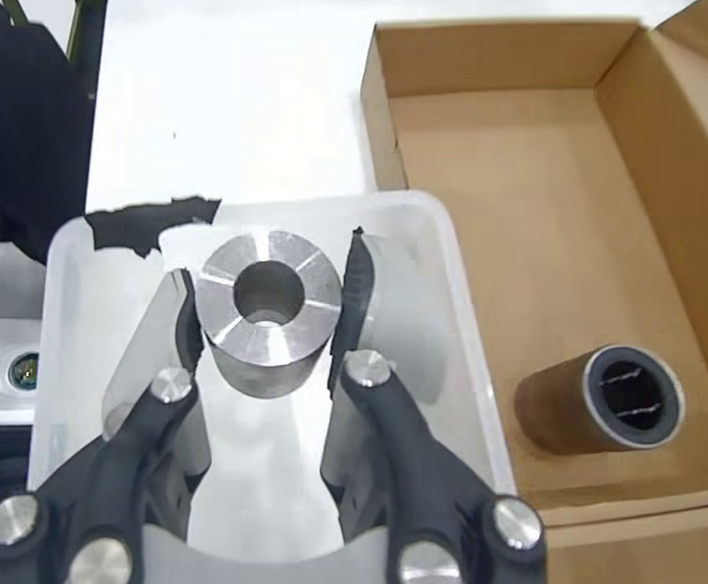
* **distance from camera to the cardboard box near 539,190:** 0.351 m
* **the dark sleeve near 598,403 camera distance:** 0.226 m
* **direct distance the metal cylinder near 268,340–pixel 140,191:** 0.266 m
* **camera range to the metal cylinder near 268,340:** 0.109 m
